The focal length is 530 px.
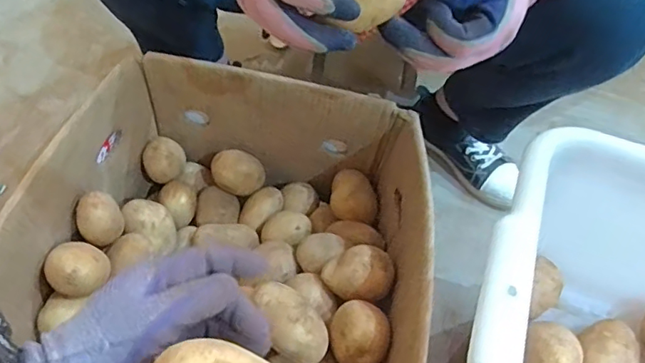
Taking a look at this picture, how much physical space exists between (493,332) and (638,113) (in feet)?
3.26

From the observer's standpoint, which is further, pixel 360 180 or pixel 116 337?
pixel 360 180

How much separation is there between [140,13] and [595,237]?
553 mm

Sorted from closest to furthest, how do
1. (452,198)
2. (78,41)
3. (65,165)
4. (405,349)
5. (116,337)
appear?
(116,337)
(405,349)
(65,165)
(452,198)
(78,41)

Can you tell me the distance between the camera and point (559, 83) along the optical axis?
0.61 meters

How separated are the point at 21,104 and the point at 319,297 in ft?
2.56

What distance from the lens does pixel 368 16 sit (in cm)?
37.8

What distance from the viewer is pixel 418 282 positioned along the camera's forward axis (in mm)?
457

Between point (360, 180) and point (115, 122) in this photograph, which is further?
point (360, 180)

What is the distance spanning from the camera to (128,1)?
0.59m

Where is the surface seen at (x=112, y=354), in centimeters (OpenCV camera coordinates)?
(-11.0, 9.0, 27.0)

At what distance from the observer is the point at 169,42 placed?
0.64m

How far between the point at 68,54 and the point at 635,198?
1.05 meters

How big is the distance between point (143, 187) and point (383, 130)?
1.129 feet

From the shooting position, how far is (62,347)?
0.897ft

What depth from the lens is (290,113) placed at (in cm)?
59.8

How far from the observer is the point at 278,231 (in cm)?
62.9

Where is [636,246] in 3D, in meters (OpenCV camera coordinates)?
(0.312, 0.064, 0.553)

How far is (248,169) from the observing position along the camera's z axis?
2.109ft

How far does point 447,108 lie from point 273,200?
36.5 cm

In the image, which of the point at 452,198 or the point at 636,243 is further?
the point at 452,198

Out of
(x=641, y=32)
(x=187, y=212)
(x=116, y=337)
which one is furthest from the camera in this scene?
(x=187, y=212)

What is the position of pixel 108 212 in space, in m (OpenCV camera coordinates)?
(-0.222, 0.032, 0.532)
